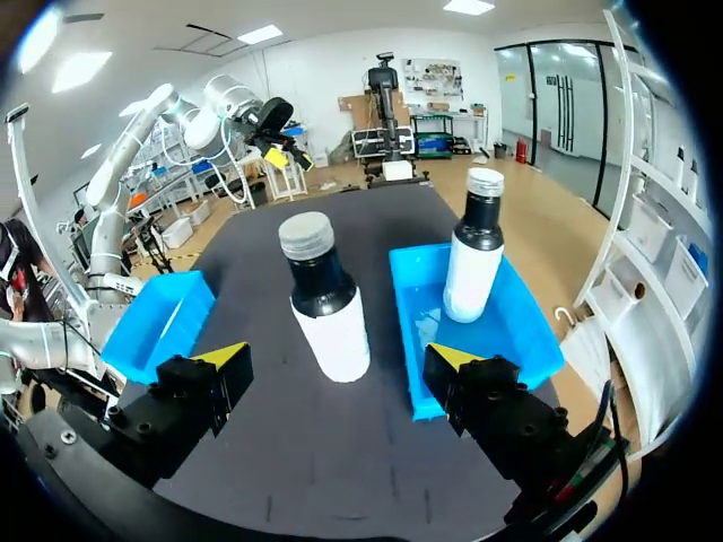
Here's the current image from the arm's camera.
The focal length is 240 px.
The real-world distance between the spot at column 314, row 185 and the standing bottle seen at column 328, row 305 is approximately 314 centimeters.
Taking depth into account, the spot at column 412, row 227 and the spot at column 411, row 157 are 338 centimeters apart.
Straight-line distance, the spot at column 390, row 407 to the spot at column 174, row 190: 511 centimeters.
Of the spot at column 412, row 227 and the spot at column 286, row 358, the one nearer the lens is the spot at column 286, row 358.
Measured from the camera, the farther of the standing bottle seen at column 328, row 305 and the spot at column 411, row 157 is the spot at column 411, row 157.
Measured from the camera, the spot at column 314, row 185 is 310 centimeters away.
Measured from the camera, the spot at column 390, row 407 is 23 centimeters away.
